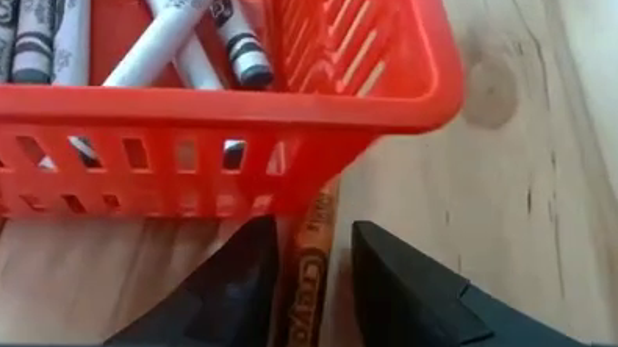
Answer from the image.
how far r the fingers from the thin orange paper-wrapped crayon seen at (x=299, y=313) 1.9 centimeters
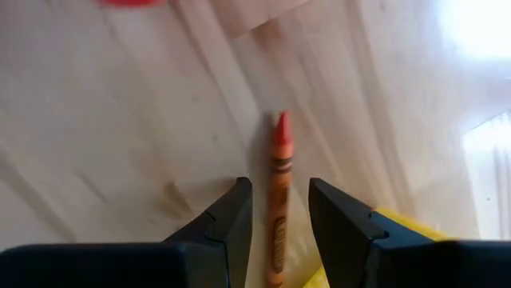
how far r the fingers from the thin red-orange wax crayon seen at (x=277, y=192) 0.5 centimeters
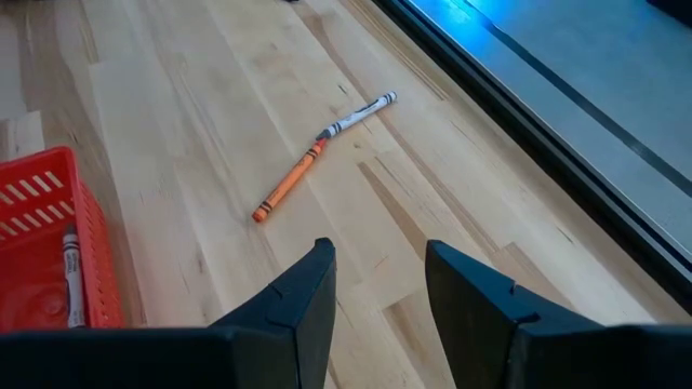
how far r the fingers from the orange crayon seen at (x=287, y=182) 17.8 centimeters
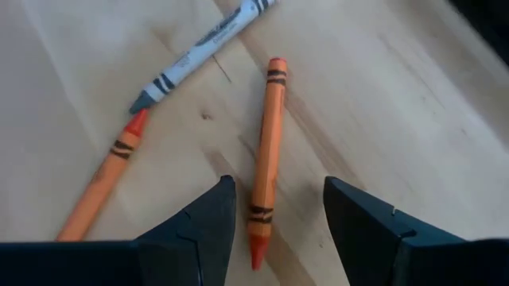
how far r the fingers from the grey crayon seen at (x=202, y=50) 7.5 centimeters
